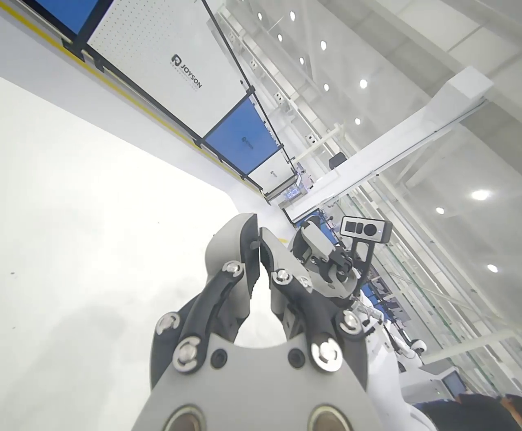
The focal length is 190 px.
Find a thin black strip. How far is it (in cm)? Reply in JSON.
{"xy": [234, 108], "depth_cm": 222.7}
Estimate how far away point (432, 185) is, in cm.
330.6
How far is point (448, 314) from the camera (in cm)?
382.3
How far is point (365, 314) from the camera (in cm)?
26.9
